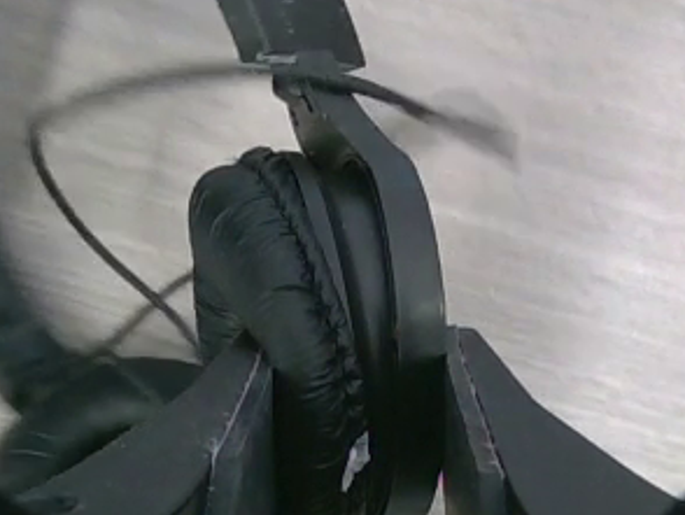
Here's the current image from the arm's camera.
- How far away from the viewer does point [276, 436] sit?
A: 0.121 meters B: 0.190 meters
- A
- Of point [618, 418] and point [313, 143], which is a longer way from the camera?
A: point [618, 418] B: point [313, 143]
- A
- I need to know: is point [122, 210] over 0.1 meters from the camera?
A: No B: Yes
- B
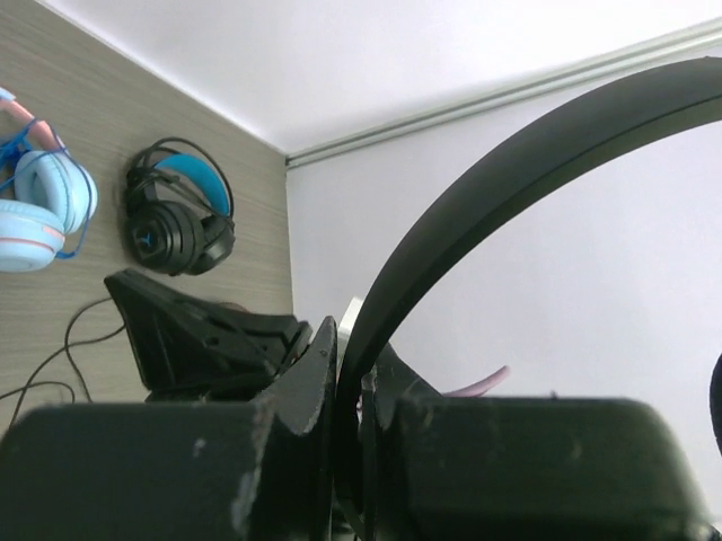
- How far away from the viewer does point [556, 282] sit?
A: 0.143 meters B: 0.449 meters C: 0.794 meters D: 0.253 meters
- C
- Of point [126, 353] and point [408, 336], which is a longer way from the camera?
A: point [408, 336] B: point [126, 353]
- A
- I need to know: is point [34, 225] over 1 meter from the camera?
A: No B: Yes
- A
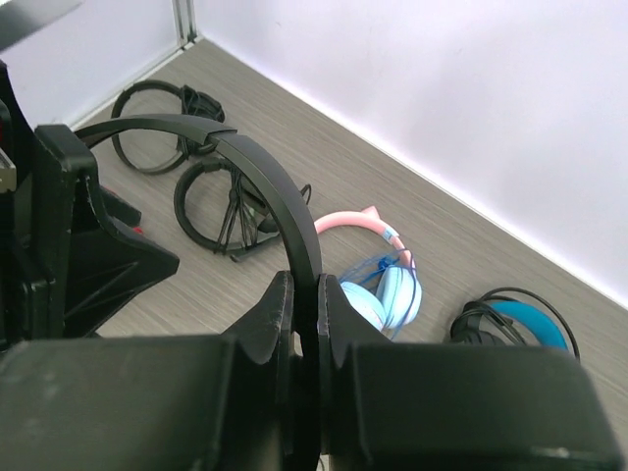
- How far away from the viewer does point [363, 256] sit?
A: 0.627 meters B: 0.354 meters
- A
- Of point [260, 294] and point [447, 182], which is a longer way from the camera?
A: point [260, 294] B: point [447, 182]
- B
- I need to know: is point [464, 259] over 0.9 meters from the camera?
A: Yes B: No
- B
